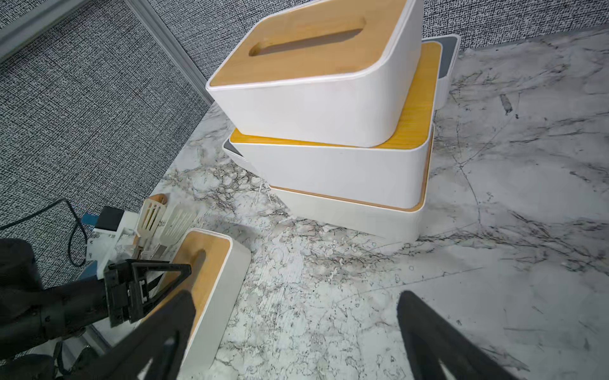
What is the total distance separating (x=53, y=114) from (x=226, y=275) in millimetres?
590

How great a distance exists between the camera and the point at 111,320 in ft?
0.88

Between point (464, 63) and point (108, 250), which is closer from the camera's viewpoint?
point (108, 250)

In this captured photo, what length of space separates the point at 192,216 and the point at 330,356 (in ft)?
1.34

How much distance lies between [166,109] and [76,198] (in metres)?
0.36

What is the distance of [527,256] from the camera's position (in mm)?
244

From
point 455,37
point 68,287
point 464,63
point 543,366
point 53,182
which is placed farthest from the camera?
point 53,182

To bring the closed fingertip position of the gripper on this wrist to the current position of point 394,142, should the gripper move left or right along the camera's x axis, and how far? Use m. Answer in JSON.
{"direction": "right", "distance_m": 0.074}

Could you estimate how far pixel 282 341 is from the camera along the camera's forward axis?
301 mm

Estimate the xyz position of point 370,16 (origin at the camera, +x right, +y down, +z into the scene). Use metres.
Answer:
(0.054, -0.116, 0.156)

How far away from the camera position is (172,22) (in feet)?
2.20

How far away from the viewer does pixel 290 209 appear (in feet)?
1.24

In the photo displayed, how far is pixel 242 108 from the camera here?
206 millimetres

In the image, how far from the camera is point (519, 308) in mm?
226

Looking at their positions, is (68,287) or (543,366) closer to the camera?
(543,366)

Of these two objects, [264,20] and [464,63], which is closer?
[264,20]

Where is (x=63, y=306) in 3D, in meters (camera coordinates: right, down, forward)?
(-0.280, 0.137, 0.256)

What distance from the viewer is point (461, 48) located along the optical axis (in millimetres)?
469

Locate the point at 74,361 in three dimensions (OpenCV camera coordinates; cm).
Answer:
(-43.2, 32.3, 41.4)

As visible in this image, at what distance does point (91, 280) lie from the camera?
0.29 m

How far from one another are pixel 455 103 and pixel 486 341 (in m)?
0.35

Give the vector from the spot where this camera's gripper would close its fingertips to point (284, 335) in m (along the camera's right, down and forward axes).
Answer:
(-0.018, 0.151, 0.209)

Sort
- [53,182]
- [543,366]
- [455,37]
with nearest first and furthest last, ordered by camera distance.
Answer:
1. [543,366]
2. [455,37]
3. [53,182]

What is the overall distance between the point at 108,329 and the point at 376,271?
1.825ft

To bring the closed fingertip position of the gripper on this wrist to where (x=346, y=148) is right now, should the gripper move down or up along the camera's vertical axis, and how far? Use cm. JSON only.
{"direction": "up", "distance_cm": 8.0}

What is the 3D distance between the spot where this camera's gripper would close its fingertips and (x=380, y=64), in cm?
12.9

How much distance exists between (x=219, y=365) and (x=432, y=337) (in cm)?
36.0
